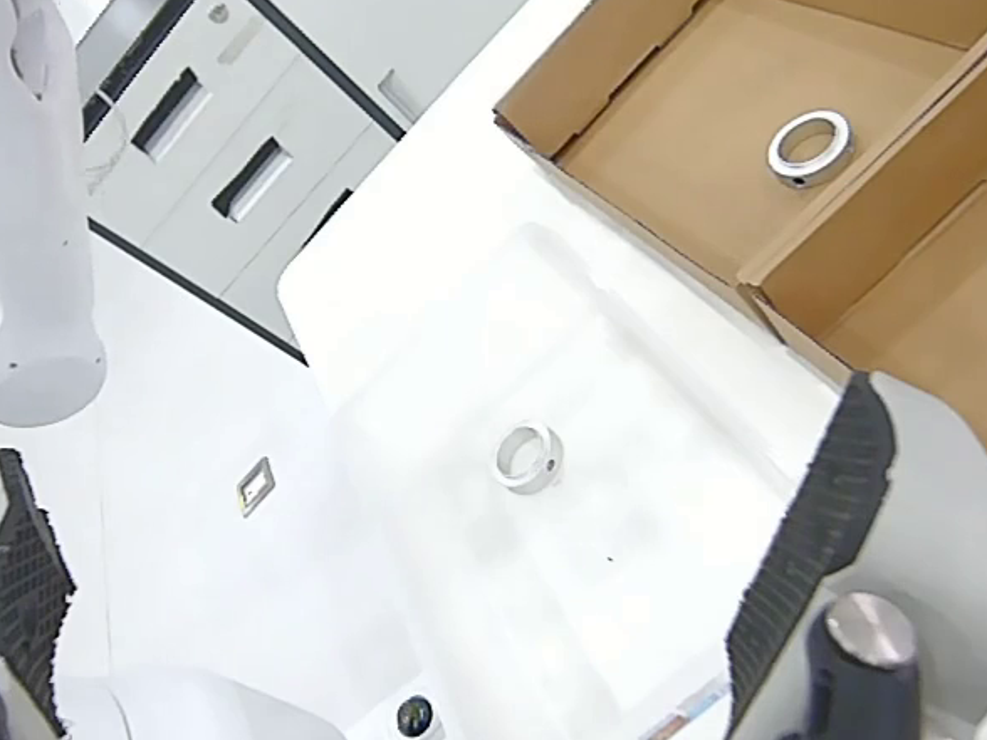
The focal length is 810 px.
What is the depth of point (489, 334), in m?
0.632
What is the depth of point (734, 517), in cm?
43.1
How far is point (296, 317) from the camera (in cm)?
87.5
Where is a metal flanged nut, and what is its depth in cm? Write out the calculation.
Position in the image: (798, 173)
Edges: (774, 172), (844, 119)
Size in the image = sqrt((844 - 774)^2 + (172 - 119)^2) = 88 px
Actual size: about 5.4 cm
Distance from the camera = focal length * actual size / size in the image = 810 * 5.4 / 88 = 49.7 cm
